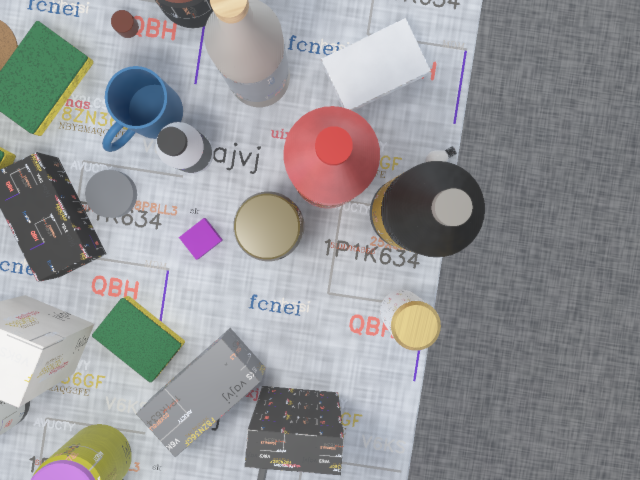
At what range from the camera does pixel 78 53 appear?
0.837 metres

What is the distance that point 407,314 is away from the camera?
741mm

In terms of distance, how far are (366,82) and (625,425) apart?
49.56 inches

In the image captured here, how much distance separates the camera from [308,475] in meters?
0.880

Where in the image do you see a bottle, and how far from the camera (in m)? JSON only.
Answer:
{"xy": [429, 209], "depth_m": 0.584}

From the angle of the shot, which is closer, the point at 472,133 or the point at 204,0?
the point at 204,0

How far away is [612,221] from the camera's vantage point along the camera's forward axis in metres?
1.682

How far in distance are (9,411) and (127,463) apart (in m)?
0.150

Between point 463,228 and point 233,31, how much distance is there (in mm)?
261

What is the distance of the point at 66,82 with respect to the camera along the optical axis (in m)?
0.838

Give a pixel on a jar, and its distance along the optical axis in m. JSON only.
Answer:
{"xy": [268, 226], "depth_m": 0.761}

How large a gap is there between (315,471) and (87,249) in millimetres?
361

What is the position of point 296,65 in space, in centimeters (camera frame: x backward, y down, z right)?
(-86.8, -21.5, -2.9)

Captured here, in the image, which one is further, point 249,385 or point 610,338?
point 610,338

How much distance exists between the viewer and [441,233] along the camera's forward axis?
0.599 meters

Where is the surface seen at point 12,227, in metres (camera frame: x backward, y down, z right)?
(-0.801, -0.014, -0.350)

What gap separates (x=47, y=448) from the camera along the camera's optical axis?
2.880ft

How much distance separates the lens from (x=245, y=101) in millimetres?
842
